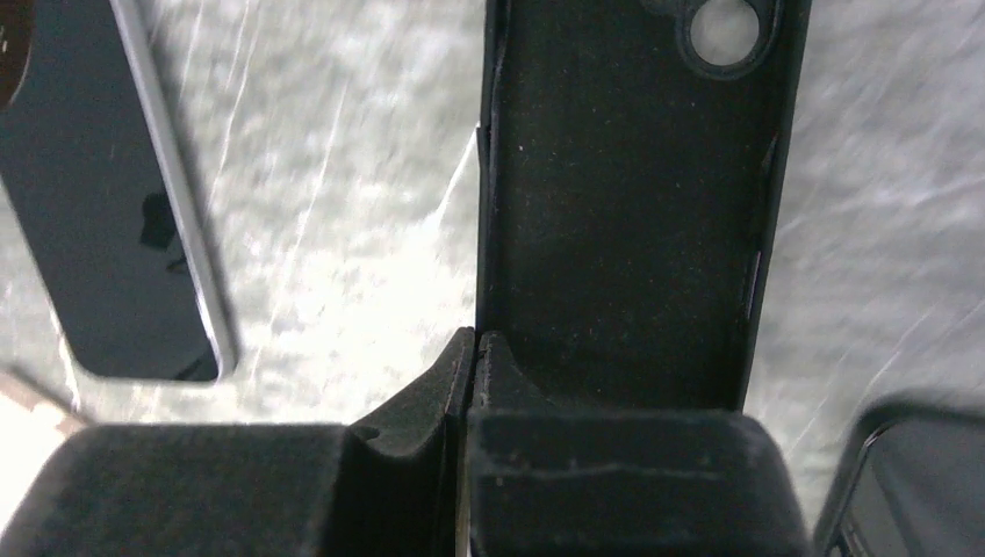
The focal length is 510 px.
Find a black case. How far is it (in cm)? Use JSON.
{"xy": [634, 136], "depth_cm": 14.0}
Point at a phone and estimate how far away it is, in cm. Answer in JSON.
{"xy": [93, 180], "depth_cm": 17.1}
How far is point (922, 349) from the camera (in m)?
0.15
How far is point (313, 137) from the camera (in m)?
0.16
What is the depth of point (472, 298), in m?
0.17
